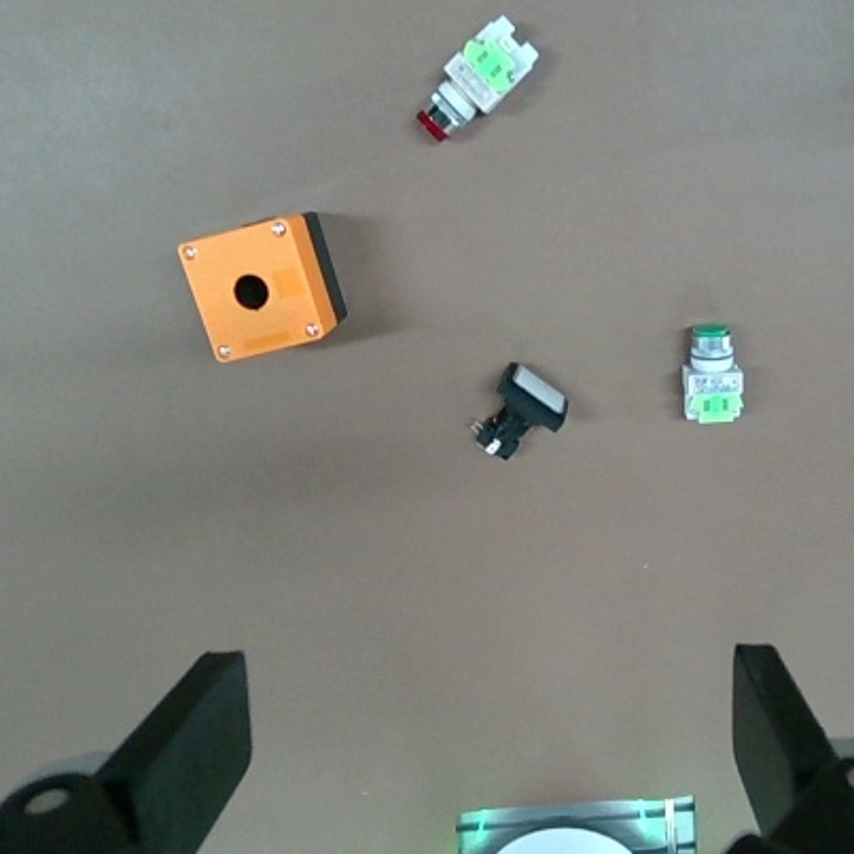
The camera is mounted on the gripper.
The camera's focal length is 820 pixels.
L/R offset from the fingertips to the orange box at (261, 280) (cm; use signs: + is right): -16.8
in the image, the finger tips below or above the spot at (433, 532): below
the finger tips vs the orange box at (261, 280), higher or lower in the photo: lower
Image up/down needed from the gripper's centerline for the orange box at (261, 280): up
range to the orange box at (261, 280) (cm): 50.6
